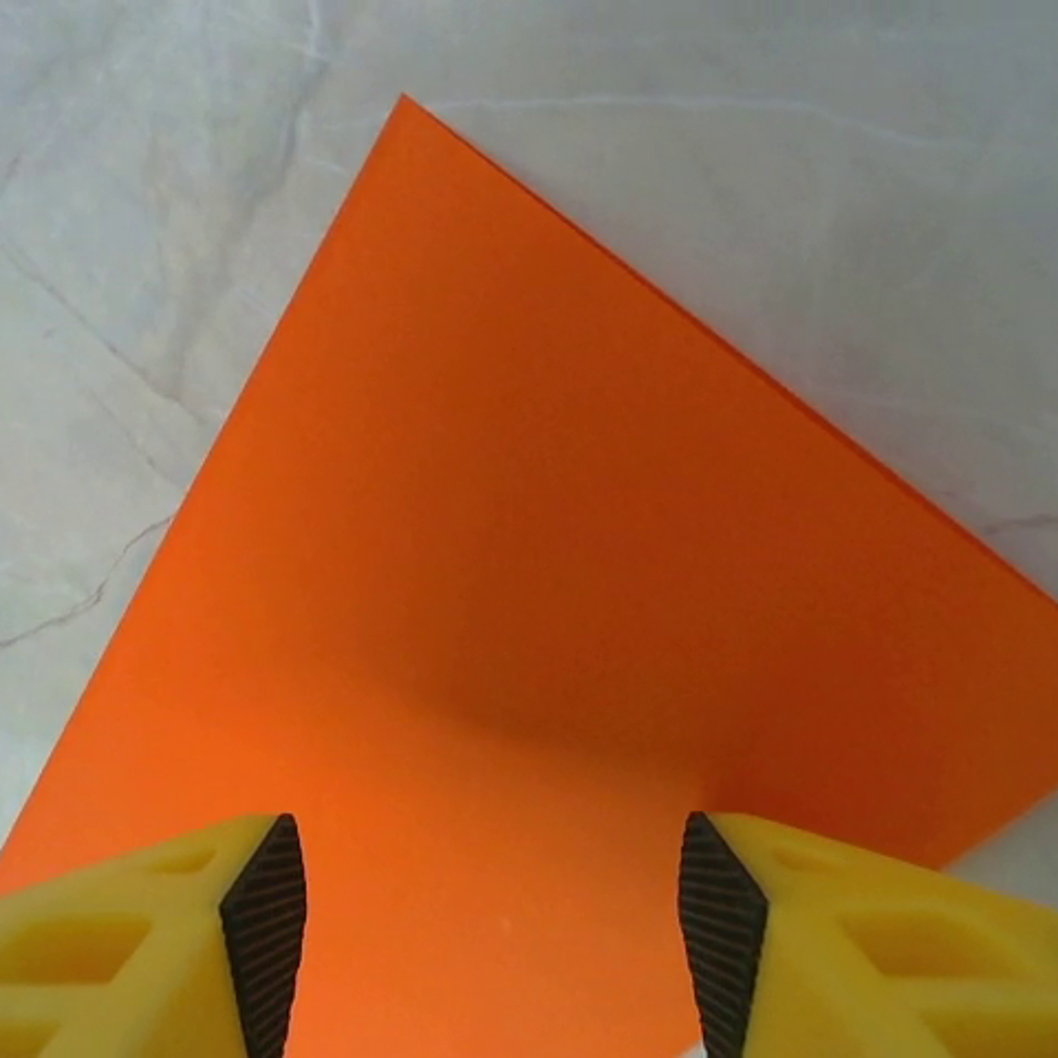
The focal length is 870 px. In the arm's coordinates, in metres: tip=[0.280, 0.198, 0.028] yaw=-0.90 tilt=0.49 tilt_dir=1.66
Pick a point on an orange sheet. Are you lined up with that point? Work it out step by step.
Orange sheet: pixel (519, 583)
Spot straight below the gripper: (550, 781)
Gap right in the image ≈ -0.004 m
Gap up in the image ≈ 0.026 m
Image right, in the arm's axes = (cos(yaw), sin(yaw)) = (cos(-0.90), sin(-0.90)) = (0.622, -0.783)
Image up, in the arm's axes = (-sin(yaw), cos(yaw)) = (0.783, 0.622)
Move = gap right × image right + gap up × image up = -0.004 × (0.622, -0.783) + 0.026 × (0.783, 0.622) = (0.018, 0.019) m
Target = tip + move = (0.280, 0.198) + (0.018, 0.019) = (0.298, 0.217) m
Distance to move = √(0.018² + 0.019²) = 0.026 m
Lined up (within 0.02 m)? 0.026 ≥ 0.02, so no
